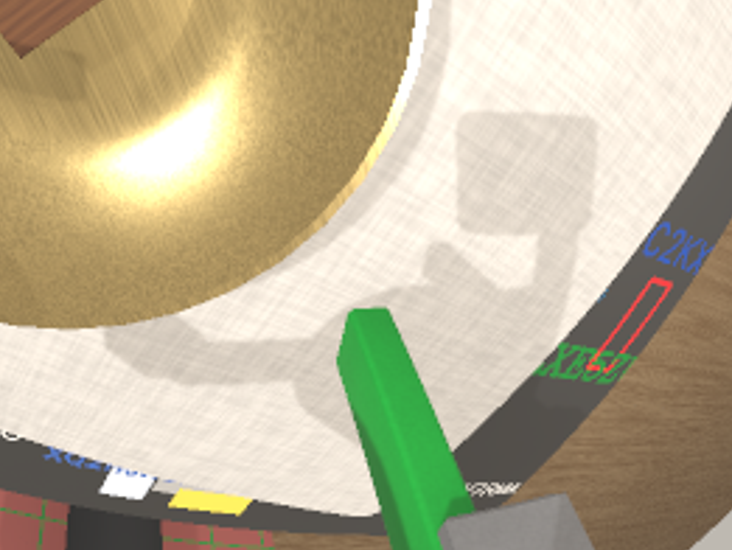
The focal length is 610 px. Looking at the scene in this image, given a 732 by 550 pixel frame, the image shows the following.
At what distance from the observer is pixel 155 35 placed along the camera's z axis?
0.473 feet

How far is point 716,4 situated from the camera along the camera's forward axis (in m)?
0.21

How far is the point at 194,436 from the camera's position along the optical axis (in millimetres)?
251

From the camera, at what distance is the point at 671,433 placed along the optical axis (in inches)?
88.09

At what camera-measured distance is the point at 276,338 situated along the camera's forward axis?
22.8 centimetres

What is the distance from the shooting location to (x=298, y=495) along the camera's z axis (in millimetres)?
303

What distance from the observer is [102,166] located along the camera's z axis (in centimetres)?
15.7

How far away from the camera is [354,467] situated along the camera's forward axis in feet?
0.98

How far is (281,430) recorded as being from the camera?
0.27 metres
